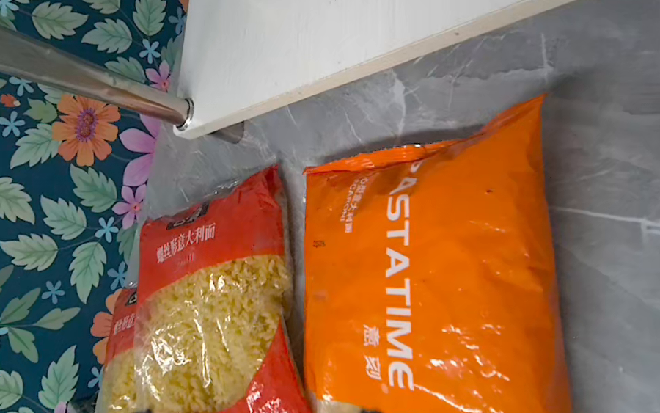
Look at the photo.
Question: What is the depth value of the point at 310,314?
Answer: 13.6 inches.

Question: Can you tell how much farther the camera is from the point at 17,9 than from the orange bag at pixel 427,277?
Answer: 10.8 inches.

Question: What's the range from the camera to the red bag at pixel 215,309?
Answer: 15.5 inches.

